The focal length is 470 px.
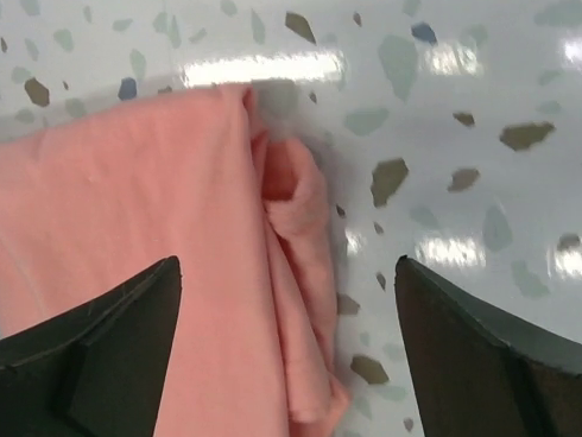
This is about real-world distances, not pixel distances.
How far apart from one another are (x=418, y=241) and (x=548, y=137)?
6.9 cm

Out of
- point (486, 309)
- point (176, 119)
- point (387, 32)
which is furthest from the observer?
point (176, 119)

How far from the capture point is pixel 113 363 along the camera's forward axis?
0.091 metres

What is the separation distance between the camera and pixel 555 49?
17.1 centimetres

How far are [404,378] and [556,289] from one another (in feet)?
0.284

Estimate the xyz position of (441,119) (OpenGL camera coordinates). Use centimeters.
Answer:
(6.3, 4.1, -19.4)

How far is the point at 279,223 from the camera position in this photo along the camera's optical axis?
209 millimetres

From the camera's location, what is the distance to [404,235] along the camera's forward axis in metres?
0.216

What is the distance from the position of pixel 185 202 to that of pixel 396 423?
16.1 centimetres

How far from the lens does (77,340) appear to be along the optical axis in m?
0.081

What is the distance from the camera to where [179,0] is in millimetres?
224

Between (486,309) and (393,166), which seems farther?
(393,166)

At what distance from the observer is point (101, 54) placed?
253 mm

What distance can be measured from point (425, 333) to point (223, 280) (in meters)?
0.128

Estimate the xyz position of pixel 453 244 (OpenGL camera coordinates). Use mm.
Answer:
(72, -11, -208)

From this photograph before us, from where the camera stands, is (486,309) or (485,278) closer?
(486,309)

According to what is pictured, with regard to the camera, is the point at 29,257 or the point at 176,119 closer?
the point at 176,119

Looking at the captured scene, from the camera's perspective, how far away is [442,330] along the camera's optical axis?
10.3 centimetres

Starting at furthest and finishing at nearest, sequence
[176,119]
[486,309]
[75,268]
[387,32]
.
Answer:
[75,268] > [176,119] > [387,32] > [486,309]

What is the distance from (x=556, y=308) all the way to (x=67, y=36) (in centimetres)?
28.4

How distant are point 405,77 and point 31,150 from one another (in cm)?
18.7

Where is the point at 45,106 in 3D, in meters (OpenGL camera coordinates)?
(-0.149, 0.068, -0.281)

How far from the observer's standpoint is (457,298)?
0.345 ft
